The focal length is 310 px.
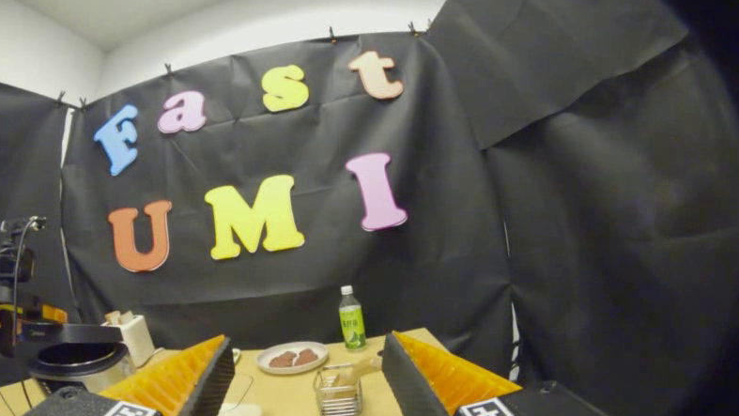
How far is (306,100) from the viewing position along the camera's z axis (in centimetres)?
117.5

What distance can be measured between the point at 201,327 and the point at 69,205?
929mm

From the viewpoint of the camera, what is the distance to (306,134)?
1.15 meters

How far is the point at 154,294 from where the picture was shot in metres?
0.89

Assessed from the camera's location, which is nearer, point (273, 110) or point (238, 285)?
point (238, 285)

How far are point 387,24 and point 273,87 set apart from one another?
80.2cm

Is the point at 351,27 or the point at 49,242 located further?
the point at 351,27

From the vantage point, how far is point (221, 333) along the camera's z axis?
0.92 meters

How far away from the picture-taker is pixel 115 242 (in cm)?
89.5

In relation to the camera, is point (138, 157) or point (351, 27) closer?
point (138, 157)

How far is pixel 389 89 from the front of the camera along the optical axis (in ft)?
3.90

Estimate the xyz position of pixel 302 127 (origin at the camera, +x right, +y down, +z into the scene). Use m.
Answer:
(-0.252, -0.367, 1.143)

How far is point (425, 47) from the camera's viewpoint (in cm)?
123.1

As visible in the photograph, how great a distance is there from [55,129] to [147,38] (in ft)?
3.35

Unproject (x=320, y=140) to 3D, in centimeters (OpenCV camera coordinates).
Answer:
(-18.2, -30.0, 114.2)

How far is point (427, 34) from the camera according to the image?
1.27 metres

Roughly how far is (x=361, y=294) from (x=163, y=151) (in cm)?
103.4
